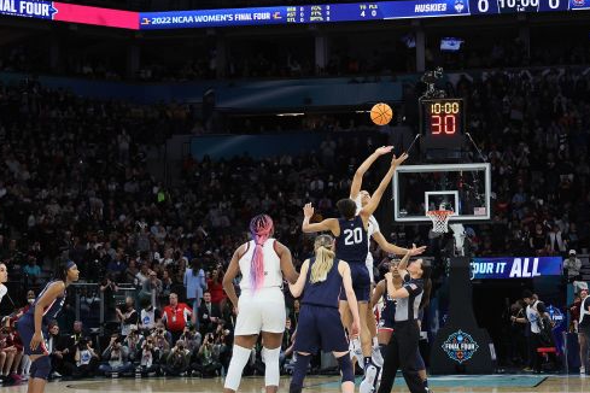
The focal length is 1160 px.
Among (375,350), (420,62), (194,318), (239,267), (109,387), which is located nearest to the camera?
(239,267)

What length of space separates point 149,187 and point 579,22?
1848cm

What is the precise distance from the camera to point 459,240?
83.6 feet

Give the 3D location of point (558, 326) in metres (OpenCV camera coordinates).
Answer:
(6.03, 2.98, 26.61)

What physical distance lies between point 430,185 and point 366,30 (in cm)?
1953

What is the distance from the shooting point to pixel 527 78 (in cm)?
4164

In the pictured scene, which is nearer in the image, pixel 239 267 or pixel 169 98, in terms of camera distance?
pixel 239 267

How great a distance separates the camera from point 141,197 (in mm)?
39175

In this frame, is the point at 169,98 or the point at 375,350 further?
the point at 169,98

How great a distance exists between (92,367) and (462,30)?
83.0 ft

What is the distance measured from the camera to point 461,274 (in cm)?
2401

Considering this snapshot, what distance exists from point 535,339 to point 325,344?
14708mm

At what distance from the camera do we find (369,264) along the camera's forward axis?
53.2ft

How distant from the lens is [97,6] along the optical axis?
45913 mm

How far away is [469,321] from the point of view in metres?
24.1

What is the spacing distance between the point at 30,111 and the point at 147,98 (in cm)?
700

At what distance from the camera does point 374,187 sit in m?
37.5

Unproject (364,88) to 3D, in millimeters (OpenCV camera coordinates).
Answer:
(2685, -4144, 44562)

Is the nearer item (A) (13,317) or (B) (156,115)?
(A) (13,317)

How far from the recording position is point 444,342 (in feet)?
79.6

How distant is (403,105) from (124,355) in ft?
59.2

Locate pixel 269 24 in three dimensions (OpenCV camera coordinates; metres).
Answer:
(-1.01, -6.85, 46.32)

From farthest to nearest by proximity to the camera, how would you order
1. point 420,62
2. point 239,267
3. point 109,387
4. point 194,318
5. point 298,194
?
1. point 420,62
2. point 298,194
3. point 194,318
4. point 109,387
5. point 239,267
